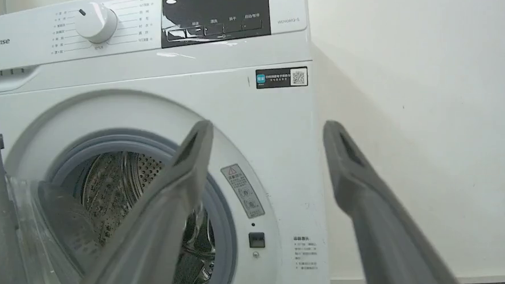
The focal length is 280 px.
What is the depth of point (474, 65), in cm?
76.7
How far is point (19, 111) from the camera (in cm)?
43.1
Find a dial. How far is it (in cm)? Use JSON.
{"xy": [96, 18], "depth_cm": 38.8}
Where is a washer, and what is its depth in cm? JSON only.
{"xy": [101, 71], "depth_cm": 40.3}
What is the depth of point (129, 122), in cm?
41.3
